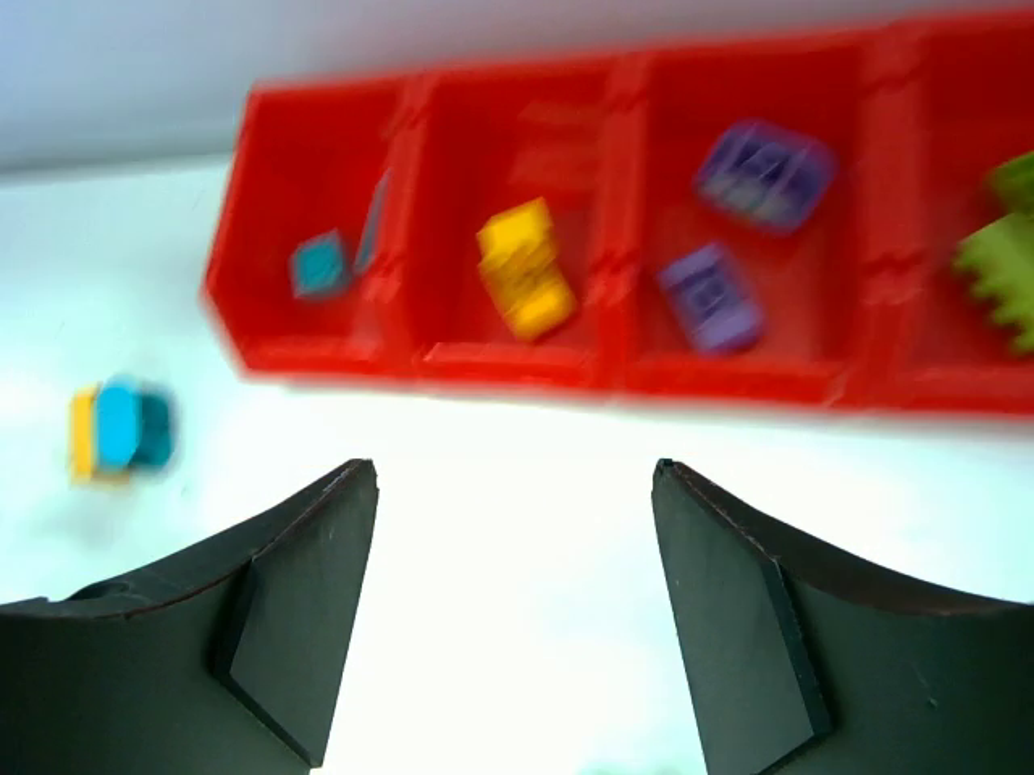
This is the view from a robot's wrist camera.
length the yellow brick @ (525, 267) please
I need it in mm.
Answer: Estimated 73mm.
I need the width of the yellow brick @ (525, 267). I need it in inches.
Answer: 1.7in wide.
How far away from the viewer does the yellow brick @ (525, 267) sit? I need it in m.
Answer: Around 0.361m.
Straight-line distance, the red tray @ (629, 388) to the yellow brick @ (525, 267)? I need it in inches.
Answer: Straight line: 3.6in.
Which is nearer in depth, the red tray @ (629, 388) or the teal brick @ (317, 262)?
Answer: Should be the red tray.
